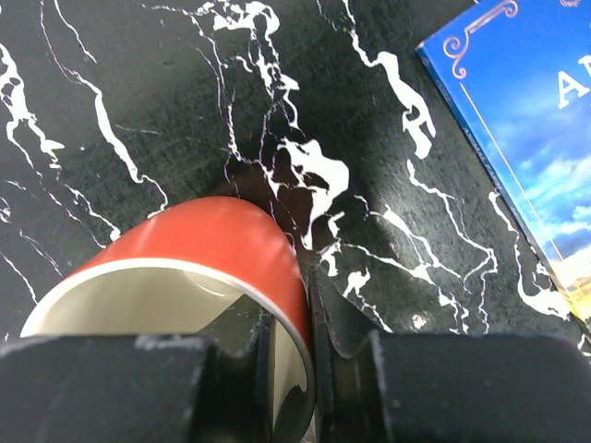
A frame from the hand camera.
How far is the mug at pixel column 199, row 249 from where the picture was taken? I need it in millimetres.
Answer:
The mug at pixel column 199, row 249 sits about 94mm away.
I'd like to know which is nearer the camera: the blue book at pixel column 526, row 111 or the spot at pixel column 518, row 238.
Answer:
The blue book at pixel column 526, row 111 is the nearer one.
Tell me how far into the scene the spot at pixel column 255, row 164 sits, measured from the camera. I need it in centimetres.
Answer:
Depth: 18.6cm.
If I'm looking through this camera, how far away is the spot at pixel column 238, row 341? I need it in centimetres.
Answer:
That's 7.2cm.
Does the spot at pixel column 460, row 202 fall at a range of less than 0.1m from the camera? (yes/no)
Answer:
no
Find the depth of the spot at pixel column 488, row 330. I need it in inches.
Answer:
Somewhere near 7.7in.
